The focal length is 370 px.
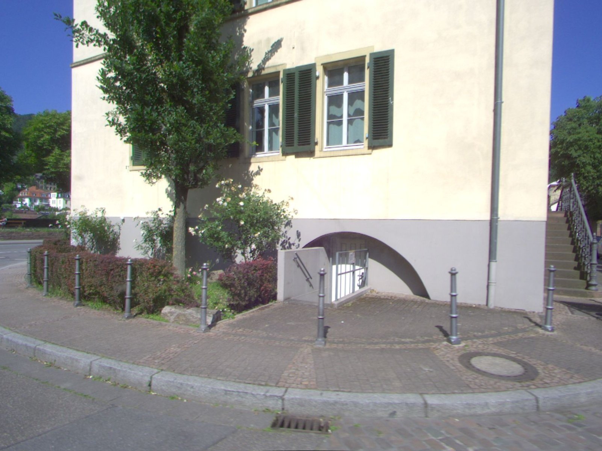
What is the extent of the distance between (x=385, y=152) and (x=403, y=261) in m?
2.19

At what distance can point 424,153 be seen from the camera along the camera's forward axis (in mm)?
7111

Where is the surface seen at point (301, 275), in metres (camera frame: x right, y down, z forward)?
(0.02, 0.97, 7.44)

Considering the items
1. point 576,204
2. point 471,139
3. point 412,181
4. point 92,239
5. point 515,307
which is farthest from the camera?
point 92,239

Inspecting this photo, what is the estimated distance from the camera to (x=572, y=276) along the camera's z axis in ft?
27.9

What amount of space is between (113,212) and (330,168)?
7.33m

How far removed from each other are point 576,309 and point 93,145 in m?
13.6

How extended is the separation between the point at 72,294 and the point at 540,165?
9070 mm

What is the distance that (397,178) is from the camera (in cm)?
737

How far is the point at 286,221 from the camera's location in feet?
25.6

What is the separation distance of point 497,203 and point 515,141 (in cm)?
109

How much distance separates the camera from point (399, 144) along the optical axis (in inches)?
288

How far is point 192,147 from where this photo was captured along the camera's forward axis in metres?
7.14

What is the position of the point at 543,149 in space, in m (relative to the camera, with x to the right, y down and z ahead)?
(4.10, -1.24, 6.20)

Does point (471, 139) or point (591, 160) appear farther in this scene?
point (591, 160)

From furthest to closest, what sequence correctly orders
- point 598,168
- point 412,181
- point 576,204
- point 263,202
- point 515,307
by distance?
point 598,168 > point 576,204 > point 263,202 > point 412,181 > point 515,307

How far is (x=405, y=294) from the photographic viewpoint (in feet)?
25.1

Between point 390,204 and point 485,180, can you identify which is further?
point 390,204

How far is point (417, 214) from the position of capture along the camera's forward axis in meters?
7.16

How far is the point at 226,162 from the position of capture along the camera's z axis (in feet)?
30.6

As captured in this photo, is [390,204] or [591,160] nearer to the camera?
[390,204]

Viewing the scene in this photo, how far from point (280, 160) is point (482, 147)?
4234 millimetres

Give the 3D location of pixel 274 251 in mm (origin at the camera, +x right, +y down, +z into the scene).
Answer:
(-621, 587, 8666)
